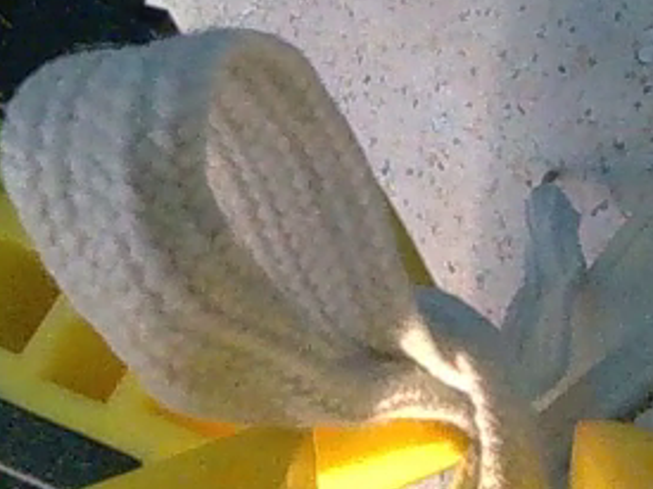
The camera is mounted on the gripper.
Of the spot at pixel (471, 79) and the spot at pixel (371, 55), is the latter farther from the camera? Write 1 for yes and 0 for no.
1
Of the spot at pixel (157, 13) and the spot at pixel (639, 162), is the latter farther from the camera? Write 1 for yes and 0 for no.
1
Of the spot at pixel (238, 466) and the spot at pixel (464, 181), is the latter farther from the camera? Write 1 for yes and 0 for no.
1
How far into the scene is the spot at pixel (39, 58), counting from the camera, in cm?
approximately 11.4 centimeters
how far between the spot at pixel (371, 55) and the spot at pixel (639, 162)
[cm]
approximately 10.4 centimeters
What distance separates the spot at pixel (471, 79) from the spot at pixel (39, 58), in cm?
approximately 14.2 centimeters
